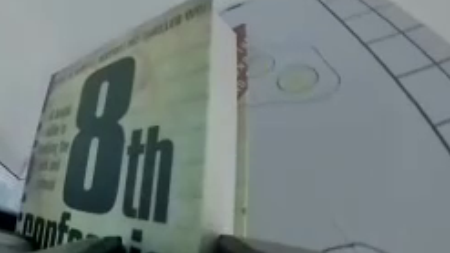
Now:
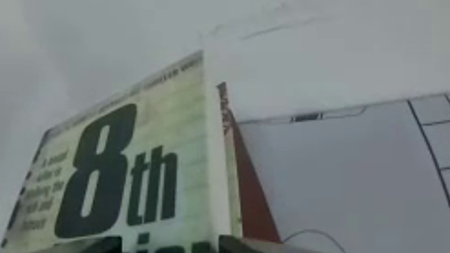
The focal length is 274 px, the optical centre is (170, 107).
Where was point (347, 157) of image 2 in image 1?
[264, 14]
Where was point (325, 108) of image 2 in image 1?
out of view
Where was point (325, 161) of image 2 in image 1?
[251, 20]
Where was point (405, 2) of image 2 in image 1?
out of view
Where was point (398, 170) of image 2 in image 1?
[297, 9]
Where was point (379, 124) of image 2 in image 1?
out of view
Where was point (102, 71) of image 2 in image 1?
[79, 6]
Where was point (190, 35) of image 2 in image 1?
out of view
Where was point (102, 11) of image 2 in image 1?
out of view
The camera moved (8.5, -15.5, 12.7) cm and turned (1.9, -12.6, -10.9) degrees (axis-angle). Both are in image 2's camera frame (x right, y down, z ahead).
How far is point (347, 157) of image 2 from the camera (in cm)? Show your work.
Match in image 1: (264, 14)
Lens distortion: too large to triangulate
Estimated depth: about 26.4 cm
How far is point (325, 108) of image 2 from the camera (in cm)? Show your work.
Match in image 1: out of view, so can't triangulate
Estimated depth: about 33.8 cm
